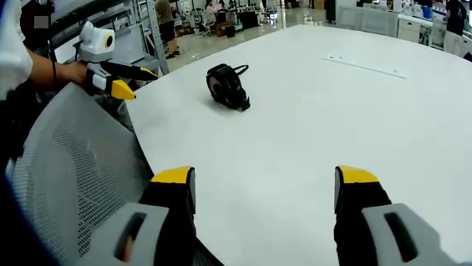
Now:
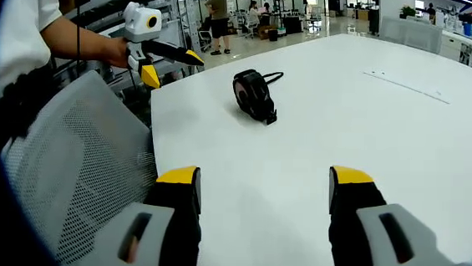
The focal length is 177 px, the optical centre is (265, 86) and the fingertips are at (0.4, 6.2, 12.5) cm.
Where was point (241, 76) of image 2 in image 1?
[214, 71]
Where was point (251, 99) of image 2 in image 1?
[225, 91]
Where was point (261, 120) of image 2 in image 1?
[236, 108]
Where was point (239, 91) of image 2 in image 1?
[213, 84]
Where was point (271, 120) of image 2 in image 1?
[246, 107]
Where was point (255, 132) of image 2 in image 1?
[232, 121]
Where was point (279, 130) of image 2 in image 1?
[254, 117]
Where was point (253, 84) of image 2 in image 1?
[226, 76]
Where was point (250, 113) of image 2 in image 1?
[225, 103]
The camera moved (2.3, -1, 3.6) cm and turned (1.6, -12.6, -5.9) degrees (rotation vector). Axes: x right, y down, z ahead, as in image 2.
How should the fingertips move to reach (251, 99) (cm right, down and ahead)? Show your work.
Match in image 1: (225, 91)
Lens distortion: small
Without the rotation = (225, 91) rotated by (-1.6, 12.6, 5.9) degrees = (264, 94)
Shift in x = 264 − 251 = 13 px
Pixels from centre = 264 − 265 = -1 px
Depth = (focal length × move right − pixels from centre × move ahead) ÷ shift = (177 × 2.3 − (-1) × 3.6) ÷ 13 = (407.1 − (-3.6)) ÷ 13 = 410.7 ÷ 13 = 31.6 cm
Right of the camera = (x − centre x) × depth ÷ focal length = (251 − 265) × 31.6 ÷ 177 = -2.5 cm
Down from the camera = (y − centre y) × depth ÷ focal length = (99 − 86) × 31.6 ÷ 177 = 2.3 cm
From the fingertips = (right, down, depth) − fingertips = (-2.5, 2.3, 31.6) − (0.4, 6.2, 12.5) = (-2.9, -3.9, 19.1) cm
Between the fingers? no
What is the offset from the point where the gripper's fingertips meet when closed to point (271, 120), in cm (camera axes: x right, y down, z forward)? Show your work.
Match in image 1: (246, 107)
Lens distortion: too large to triangulate
Depth by eye ≈ 32.0 cm
Right of the camera ≈ 1.1 cm
Down from the camera ≈ 6.3 cm
From the fingertips = (right, down, depth) − fingertips = (1.1, 6.3, 32.0) − (0.4, 6.2, 12.5) = (0.7, 0.1, 19.5) cm
Between the fingers? no
